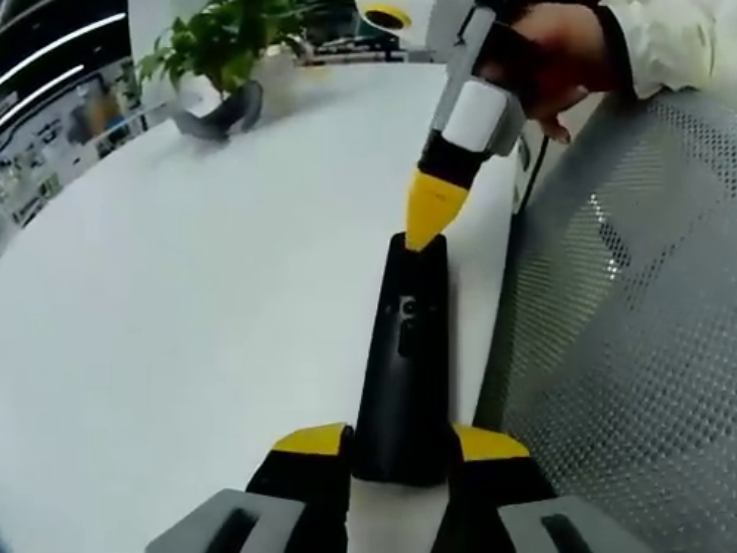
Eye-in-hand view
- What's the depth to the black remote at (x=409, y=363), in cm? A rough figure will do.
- 12 cm.
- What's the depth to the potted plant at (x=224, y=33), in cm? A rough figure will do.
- 36 cm.
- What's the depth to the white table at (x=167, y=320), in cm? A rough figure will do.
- 17 cm.
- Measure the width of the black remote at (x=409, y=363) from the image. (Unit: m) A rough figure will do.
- 0.03 m.
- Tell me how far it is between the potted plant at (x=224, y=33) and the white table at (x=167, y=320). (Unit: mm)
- 514 mm.
